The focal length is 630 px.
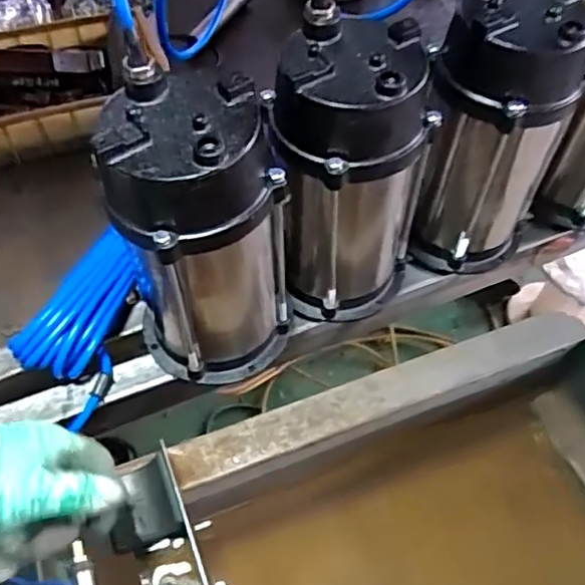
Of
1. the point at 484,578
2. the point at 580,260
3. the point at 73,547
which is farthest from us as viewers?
the point at 580,260

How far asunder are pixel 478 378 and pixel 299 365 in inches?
15.19

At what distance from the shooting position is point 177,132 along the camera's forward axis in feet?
1.353

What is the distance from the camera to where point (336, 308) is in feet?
2.000

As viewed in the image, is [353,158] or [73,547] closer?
[73,547]

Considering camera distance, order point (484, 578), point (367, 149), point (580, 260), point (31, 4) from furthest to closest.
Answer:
point (580, 260)
point (31, 4)
point (484, 578)
point (367, 149)

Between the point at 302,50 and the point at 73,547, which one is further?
the point at 302,50

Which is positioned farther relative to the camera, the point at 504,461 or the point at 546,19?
the point at 504,461

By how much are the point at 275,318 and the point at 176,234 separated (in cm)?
19.2

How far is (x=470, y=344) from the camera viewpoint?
622 mm

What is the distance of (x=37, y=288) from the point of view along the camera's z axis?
0.635m

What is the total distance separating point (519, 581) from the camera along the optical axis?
2.232ft

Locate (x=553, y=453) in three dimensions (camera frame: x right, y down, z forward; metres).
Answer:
(0.298, 0.183, 0.724)

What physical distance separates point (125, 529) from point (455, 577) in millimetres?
394

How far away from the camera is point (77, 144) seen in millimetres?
732

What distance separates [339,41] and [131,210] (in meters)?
0.201

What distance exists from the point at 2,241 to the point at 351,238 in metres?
0.375

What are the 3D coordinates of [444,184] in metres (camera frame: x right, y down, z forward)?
(0.149, -0.107, 0.624)

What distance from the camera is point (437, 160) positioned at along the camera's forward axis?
60.3cm

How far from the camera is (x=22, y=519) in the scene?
371 millimetres

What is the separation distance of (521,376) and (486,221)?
15.9cm

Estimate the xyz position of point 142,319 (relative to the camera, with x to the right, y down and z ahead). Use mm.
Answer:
(-147, 27, 620)

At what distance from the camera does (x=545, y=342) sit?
2.012 ft
